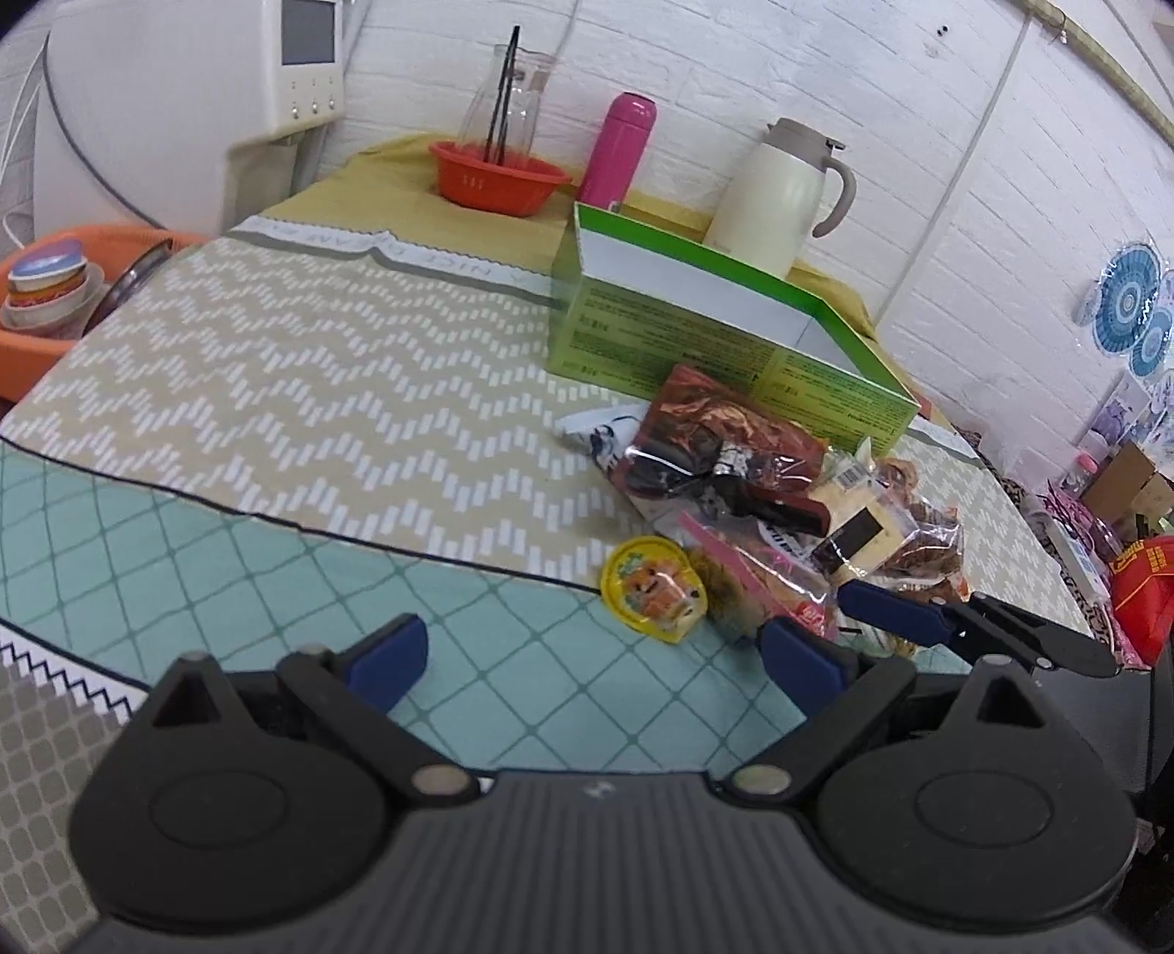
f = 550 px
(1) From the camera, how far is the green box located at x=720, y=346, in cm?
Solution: 33.3cm
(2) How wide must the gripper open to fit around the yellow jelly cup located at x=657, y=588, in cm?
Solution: 4.7cm
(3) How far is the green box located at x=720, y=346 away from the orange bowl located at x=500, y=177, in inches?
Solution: 15.2in
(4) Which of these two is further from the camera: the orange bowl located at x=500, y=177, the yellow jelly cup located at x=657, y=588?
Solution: the orange bowl
